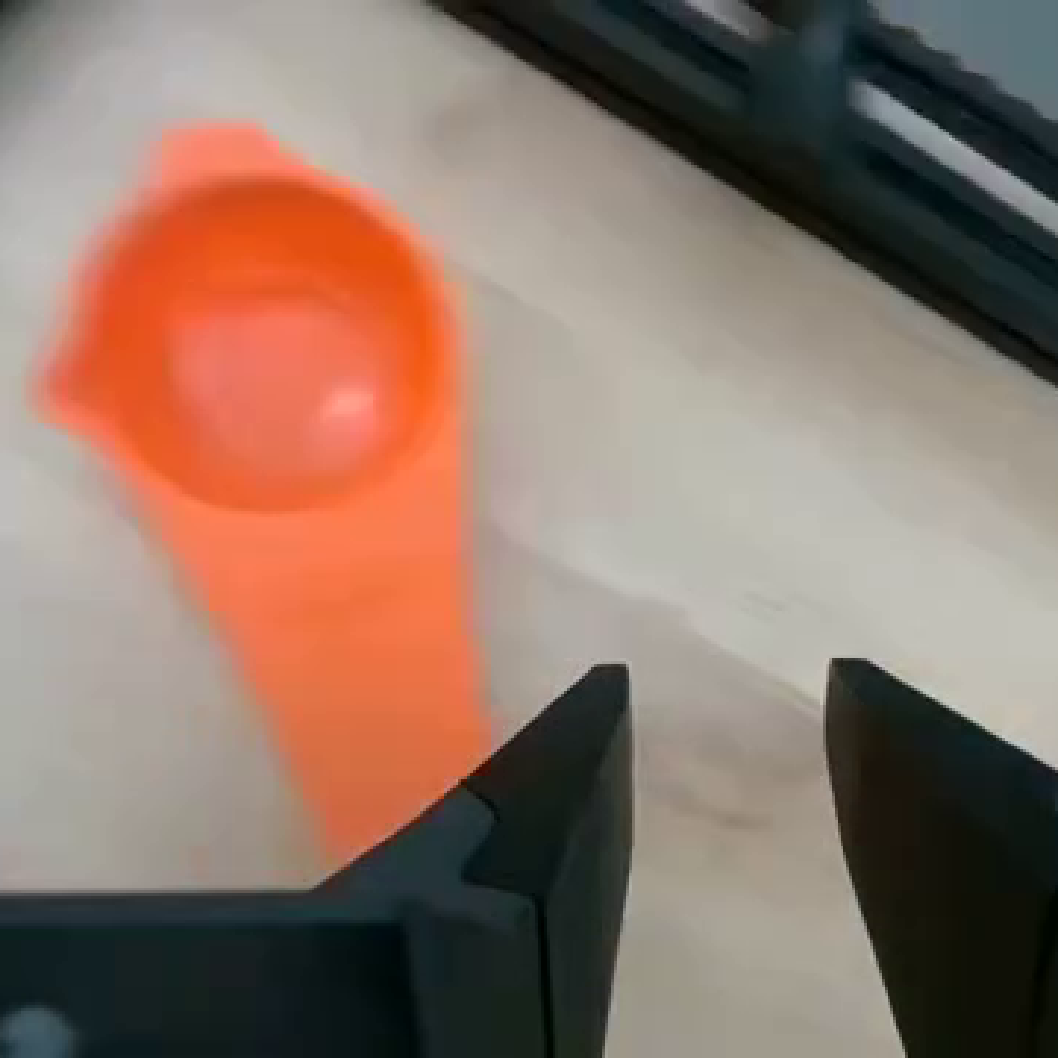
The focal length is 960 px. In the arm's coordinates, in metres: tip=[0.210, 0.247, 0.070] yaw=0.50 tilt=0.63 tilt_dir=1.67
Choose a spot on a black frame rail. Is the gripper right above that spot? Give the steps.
Black frame rail: at (739, 98)
Going straight down, the gripper lands at: (584, 726)
Gap right in the image ≈ 0.027 m
Gap up in the image ≈ 0.128 m
Image right, in the arm's axes = (cos(yaw), sin(yaw)) = (cos(0.50), sin(0.50)) = (0.878, 0.479)
Image up, in the arm's axes = (-sin(yaw), cos(yaw)) = (-0.479, 0.878)
Move = gap right × image right + gap up × image up = 0.027 × (0.878, 0.479) + 0.128 × (-0.479, 0.878) = (-0.038, 0.125) m
Goal = tip + move = (0.210, 0.247) + (-0.038, 0.125) = (0.172, 0.372) m
Distance to move = √((-0.038)² + 0.125²) = 0.131 m
Lined up (within 0.02 m)? 0.131 ≥ 0.02, so no
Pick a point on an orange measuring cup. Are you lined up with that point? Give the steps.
Orange measuring cup: at (257, 368)
Going straight down, the gripper lands at: (584, 726)
Gap right in the image ≈ -0.061 m
Gap up in the image ≈ 0.059 m
Image right, in the arm's axes = (cos(yaw), sin(yaw)) = (cos(0.50), sin(0.50)) = (0.878, 0.479)
Image up, in the arm's axes = (-sin(yaw), cos(yaw)) = (-0.479, 0.878)
Move = gap right × image right + gap up × image up = -0.061 × (0.878, 0.479) + 0.059 × (-0.479, 0.878) = (-0.082, 0.023) m
Goal = tip + move = (0.210, 0.247) + (-0.082, 0.023) = (0.128, 0.270) m
Distance to move = √((-0.082)² + 0.023²) = 0.085 m
Lined up (within 0.02 m)? 0.085 ≥ 0.02, so no
